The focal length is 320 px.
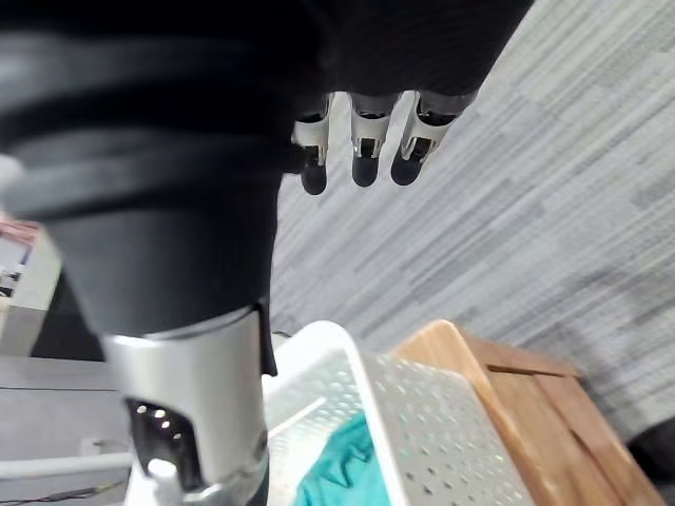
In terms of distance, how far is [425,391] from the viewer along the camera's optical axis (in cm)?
27.4

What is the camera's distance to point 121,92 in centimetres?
4.7

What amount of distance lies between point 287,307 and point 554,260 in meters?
0.768

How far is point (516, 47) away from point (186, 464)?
3.451 ft

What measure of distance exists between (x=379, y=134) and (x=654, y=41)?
825mm

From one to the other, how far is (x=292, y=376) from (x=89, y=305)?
25.1 cm

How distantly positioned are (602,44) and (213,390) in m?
0.964

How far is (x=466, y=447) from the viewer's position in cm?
25.4

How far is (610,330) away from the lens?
0.513 m

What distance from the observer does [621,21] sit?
2.106 feet

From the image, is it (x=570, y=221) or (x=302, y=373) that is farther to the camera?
(x=570, y=221)

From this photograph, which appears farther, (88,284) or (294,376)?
(294,376)

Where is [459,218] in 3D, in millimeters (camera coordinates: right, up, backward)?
(308, 109, -762)

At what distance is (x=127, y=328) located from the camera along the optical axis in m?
0.074

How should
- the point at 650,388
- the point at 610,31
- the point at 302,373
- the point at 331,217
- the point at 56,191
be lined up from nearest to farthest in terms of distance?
the point at 56,191
the point at 302,373
the point at 650,388
the point at 610,31
the point at 331,217

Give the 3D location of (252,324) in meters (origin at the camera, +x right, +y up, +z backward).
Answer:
(-0.020, -0.016, -0.085)

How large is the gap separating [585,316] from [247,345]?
64.6 centimetres

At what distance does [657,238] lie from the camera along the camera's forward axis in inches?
19.93

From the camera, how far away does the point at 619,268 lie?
1.738 ft

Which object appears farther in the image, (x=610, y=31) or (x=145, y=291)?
(x=610, y=31)

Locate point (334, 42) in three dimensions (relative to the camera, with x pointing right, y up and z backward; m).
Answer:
(0.001, 0.046, -0.067)

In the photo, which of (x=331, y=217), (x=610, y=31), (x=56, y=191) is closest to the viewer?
(x=56, y=191)

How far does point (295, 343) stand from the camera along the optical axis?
30.7 cm
